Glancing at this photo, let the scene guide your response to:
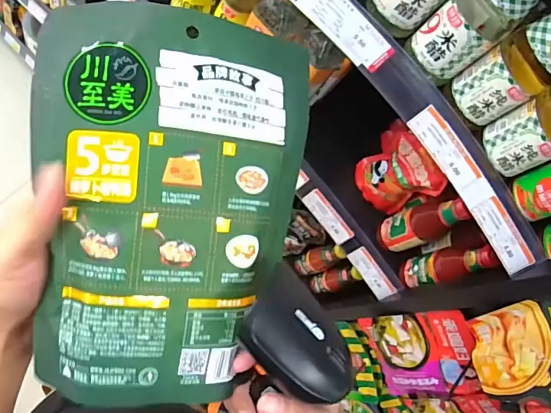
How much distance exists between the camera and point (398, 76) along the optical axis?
1.617 ft

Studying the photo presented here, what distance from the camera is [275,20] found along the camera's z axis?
58.4 cm

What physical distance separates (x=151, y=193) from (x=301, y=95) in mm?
131

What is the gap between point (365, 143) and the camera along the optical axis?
4.048 ft

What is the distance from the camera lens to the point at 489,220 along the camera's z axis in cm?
50.0

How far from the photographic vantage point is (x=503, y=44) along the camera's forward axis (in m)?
0.406

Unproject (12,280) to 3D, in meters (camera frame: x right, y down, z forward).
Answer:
(-0.155, 0.041, 0.246)

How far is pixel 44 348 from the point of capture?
26.3 centimetres

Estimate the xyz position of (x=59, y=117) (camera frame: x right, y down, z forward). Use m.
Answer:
(-0.118, -0.053, 0.244)

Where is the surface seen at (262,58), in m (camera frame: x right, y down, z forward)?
(-0.005, -0.099, 0.305)

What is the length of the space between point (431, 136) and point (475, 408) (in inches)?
17.97

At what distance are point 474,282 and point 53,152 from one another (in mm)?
560

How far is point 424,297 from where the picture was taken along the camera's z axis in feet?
2.271

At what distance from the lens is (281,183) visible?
1.051ft

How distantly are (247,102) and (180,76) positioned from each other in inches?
1.83

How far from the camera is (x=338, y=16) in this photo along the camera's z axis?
48.2 cm
